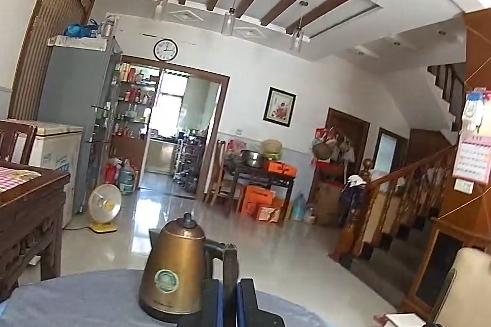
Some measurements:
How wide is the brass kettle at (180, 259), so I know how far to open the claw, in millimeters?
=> Approximately 146 mm.
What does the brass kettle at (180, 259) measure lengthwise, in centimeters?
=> My estimate is 24.2 cm.
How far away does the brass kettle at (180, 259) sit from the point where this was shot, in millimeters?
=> I'd estimate 640 mm.
